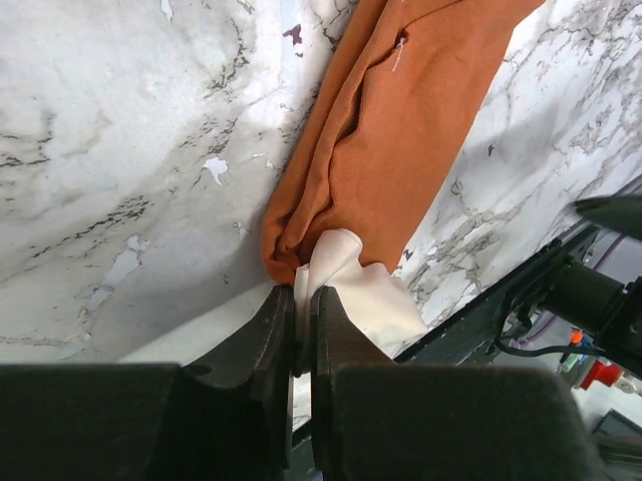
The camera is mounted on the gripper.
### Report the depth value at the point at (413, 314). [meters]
That's 0.178 m.

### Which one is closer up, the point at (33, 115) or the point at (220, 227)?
Closer: the point at (33, 115)

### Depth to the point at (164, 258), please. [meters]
I'd say 0.126 m.

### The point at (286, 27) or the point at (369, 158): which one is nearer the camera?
The point at (286, 27).

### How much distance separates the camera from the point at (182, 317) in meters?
The depth is 0.141 m.

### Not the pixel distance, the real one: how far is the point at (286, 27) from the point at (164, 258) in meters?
Looks like 0.080 m.

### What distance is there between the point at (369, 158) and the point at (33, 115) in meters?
Around 0.104 m, point to point.

